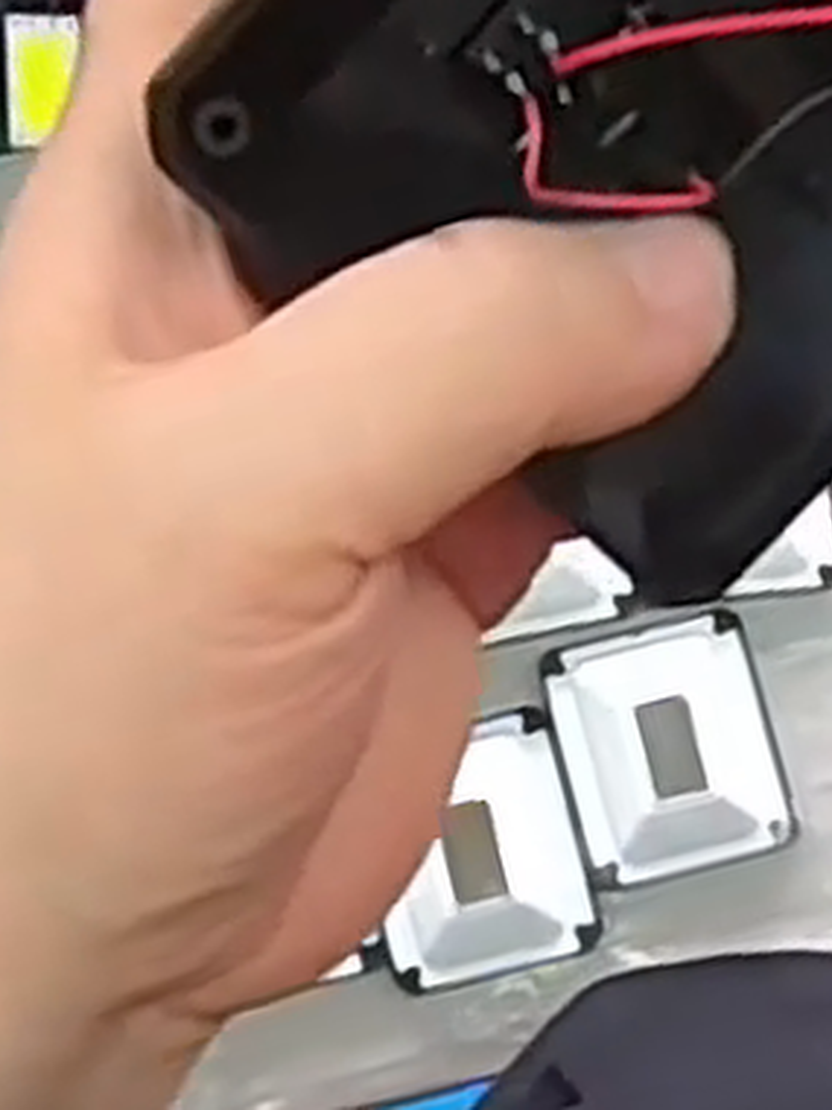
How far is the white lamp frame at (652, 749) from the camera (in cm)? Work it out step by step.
Endpoints: (634, 630), (700, 869)
True span ≈ 7.9 cm
Span in pixels = √((700 − 634)² + (869 − 630)²) = 248 px
Focal length ≈ 1970 px
Depth = focal length × true span ÷ span in pixels = 1970 × 7.9 ÷ 248 = 62.8 cm
